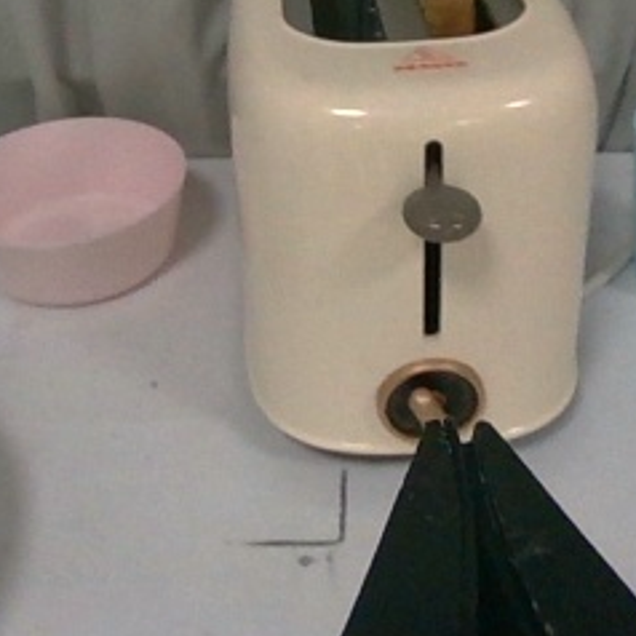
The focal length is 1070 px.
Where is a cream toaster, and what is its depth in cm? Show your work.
Location: (410, 164)
Edge pixels: (236, 175), (589, 175)
Apparent span = 589 − 236 = 353 px
Physical span ≈ 12.2 cm
Distance = focal length × physical span ÷ apparent span = 1070 × 12.2 ÷ 353 = 37.0 cm
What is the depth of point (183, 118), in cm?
58.6
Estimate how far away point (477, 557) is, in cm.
7.9
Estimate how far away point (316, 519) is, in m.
0.394
